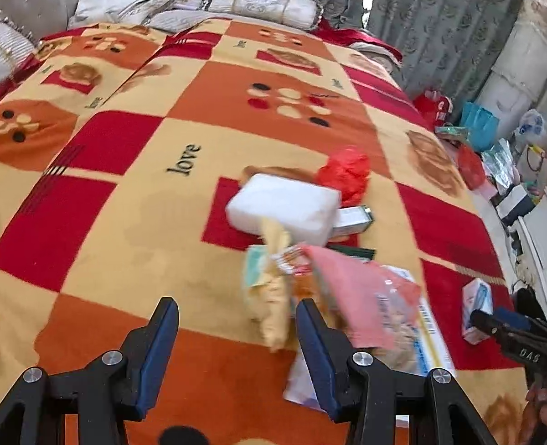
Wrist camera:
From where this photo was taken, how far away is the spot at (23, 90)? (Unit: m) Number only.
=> 0.466
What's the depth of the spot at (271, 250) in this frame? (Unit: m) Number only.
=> 0.198
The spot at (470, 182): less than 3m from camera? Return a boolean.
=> true
